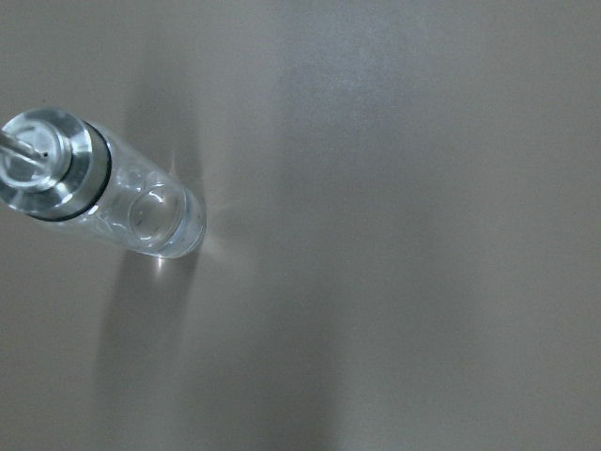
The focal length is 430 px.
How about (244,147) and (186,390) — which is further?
(244,147)

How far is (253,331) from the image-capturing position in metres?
0.343

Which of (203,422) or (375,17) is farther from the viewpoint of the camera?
(375,17)

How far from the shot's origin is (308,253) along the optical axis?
1.149 feet

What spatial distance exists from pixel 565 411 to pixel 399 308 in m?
0.141

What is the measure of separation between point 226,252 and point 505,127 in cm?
25.1

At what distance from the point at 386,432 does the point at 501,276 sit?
0.149 meters

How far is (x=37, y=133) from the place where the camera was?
7.70 inches

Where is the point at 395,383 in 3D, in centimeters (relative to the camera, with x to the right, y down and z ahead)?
(7.2, 12.2, 33.1)

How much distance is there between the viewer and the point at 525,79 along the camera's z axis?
36.2 cm

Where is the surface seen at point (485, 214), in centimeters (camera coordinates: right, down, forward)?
(14.7, -0.8, 34.7)

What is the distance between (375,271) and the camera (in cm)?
34.5

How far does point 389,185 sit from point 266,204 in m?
0.102

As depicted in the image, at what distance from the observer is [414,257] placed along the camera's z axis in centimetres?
34.5

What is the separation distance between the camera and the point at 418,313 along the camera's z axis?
33.8 cm

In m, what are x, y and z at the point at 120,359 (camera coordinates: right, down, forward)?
(-0.144, 0.108, 0.346)

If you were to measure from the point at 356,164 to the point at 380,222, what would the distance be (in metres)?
0.052

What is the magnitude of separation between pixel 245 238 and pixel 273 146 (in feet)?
0.266

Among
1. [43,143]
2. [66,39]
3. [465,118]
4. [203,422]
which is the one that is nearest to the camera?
[43,143]

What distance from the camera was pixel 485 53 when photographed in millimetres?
367

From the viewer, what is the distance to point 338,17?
380mm

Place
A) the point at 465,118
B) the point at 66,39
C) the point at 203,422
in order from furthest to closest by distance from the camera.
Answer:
the point at 66,39, the point at 465,118, the point at 203,422
